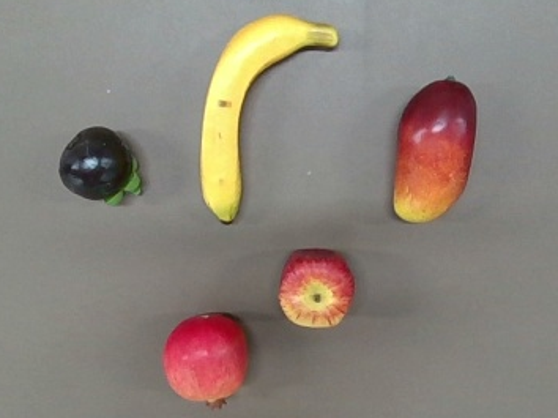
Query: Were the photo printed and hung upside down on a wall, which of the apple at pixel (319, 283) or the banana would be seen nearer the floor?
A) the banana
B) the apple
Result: A) the banana
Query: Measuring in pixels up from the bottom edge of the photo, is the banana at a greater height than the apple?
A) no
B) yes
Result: B) yes
